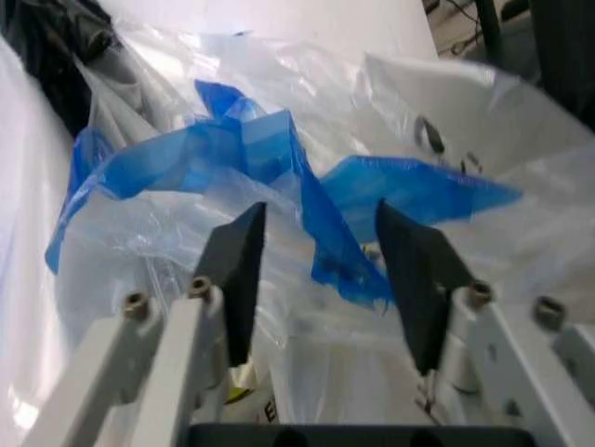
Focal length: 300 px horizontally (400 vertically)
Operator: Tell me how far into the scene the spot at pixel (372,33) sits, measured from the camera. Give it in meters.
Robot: Approximately 0.420 m.
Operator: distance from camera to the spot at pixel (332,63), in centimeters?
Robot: It's about 35.0 cm away.
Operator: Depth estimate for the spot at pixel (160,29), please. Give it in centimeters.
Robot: Close to 25.0 cm.
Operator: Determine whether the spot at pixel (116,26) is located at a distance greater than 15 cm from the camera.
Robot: yes
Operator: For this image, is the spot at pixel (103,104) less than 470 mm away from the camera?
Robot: yes
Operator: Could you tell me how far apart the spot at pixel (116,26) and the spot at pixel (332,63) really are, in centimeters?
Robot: Somewhere around 21.9 cm.
